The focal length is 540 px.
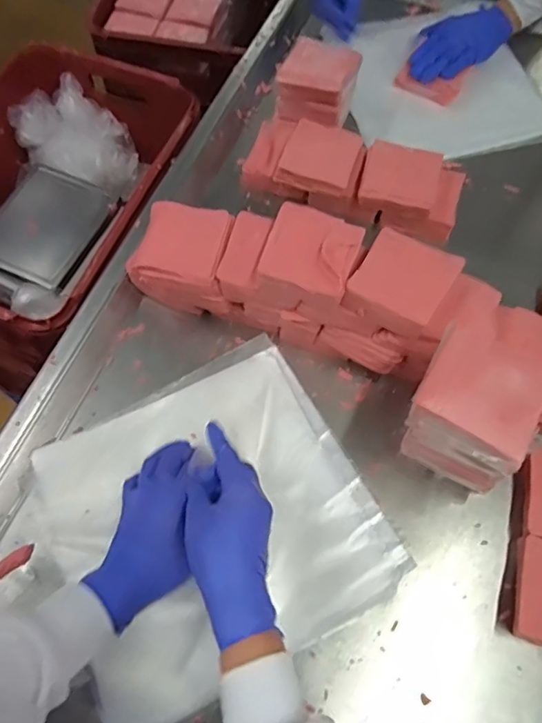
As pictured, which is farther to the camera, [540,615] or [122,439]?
[122,439]

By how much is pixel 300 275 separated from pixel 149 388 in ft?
0.69

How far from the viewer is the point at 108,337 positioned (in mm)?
636

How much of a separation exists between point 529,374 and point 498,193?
1.261ft

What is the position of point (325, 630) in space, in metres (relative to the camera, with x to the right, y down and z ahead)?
(0.050, 0.249, 0.502)

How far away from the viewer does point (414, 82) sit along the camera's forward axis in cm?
81.3

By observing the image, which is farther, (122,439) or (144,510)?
(122,439)

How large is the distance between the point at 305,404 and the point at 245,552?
0.708ft

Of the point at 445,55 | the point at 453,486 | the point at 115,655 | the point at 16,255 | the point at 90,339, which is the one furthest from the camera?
the point at 16,255

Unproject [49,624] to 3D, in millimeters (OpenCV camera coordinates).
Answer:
(-168, 200, 412)

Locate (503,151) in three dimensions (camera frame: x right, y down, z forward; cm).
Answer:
(33.2, -30.0, 77.6)

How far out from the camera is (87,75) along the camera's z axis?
3.269ft

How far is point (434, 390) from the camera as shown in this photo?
43.8cm

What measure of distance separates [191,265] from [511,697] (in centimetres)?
51.1

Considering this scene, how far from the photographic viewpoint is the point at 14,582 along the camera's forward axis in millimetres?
521

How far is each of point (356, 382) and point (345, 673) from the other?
28.8cm

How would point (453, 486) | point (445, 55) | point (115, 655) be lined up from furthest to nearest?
point (445, 55) > point (453, 486) > point (115, 655)

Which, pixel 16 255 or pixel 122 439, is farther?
pixel 16 255

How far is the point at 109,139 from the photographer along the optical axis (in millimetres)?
1020

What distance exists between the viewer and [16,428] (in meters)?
0.57

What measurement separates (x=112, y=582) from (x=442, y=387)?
1.036ft

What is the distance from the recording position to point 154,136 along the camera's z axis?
1023 millimetres

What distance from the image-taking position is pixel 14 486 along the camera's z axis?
1.812 ft
